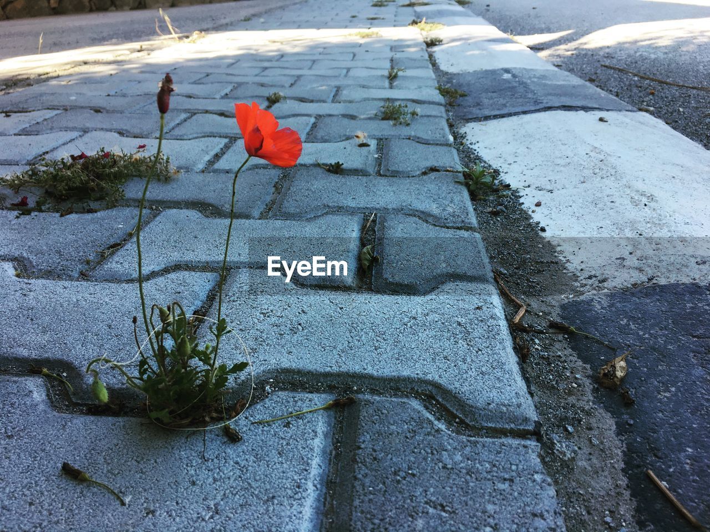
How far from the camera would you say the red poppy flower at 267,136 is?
38.4cm

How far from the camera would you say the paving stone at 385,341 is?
48.6cm

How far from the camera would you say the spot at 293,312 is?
51.8cm

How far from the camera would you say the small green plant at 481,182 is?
74.3cm

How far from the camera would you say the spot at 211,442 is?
40.7cm

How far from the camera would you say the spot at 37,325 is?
49.9cm

